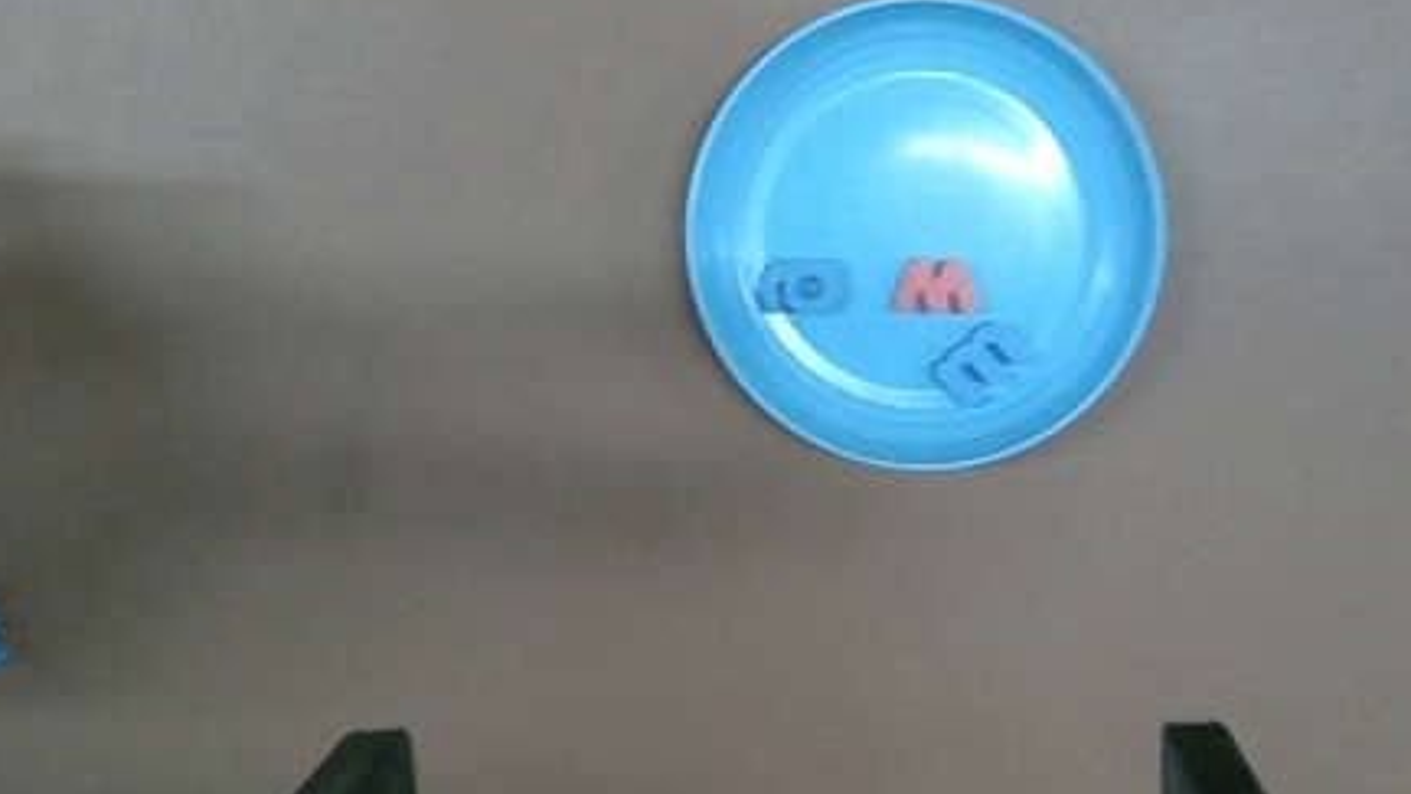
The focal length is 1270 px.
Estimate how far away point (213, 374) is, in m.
0.570
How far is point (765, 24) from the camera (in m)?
0.547
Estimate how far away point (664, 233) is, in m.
0.556
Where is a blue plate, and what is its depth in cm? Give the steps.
Pixel: (903, 112)
Edge pixels: (688, 249), (1163, 215)
Apparent span = √((1163 - 688)² + (249 - 215)²) = 476 px
Physical span ≈ 19.9 cm
Distance = focal length · physical span / apparent span = 1270 · 19.9 / 476 = 53.1 cm
